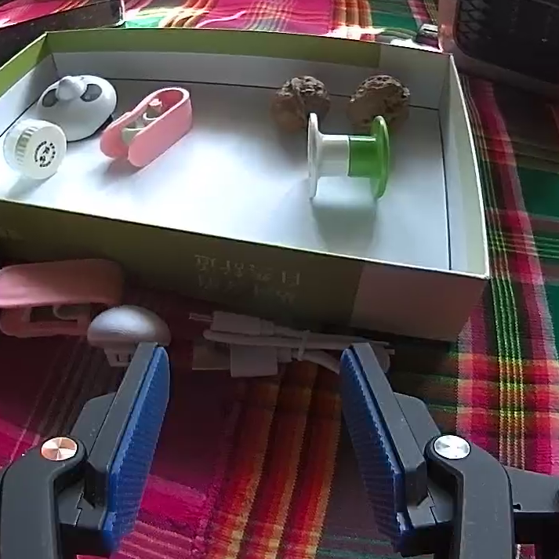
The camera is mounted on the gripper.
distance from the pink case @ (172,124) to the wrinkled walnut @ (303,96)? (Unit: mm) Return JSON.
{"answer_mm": 63}
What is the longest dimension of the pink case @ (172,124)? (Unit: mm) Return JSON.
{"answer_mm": 47}
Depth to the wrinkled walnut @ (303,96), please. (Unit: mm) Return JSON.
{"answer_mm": 216}
